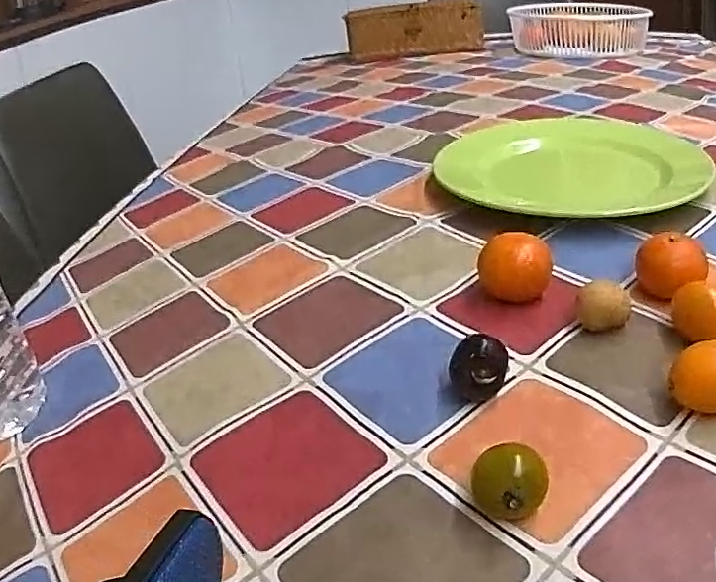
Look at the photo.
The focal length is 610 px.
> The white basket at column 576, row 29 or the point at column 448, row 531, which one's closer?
The point at column 448, row 531.
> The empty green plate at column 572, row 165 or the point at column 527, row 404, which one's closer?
The point at column 527, row 404.
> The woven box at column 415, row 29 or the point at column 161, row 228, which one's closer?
The point at column 161, row 228.
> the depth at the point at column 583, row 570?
17 centimetres.
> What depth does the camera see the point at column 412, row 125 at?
65 centimetres.
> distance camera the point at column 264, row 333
34 centimetres.
